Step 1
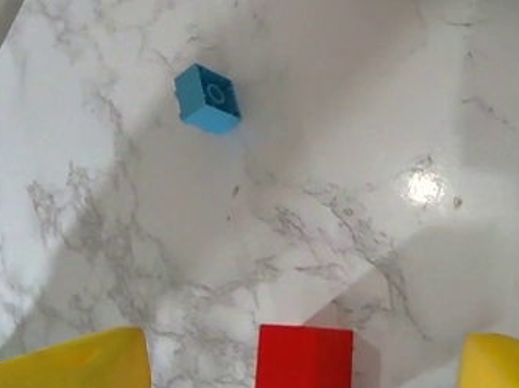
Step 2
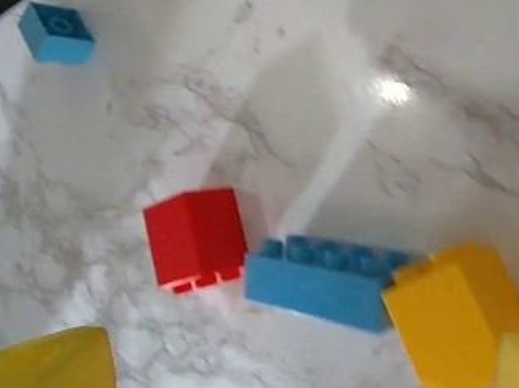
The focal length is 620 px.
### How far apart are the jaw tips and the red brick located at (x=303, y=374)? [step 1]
18.0 cm.

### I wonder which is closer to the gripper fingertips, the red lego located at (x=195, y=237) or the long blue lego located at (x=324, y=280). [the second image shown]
The long blue lego.

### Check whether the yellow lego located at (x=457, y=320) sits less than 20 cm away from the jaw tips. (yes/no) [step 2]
Yes.

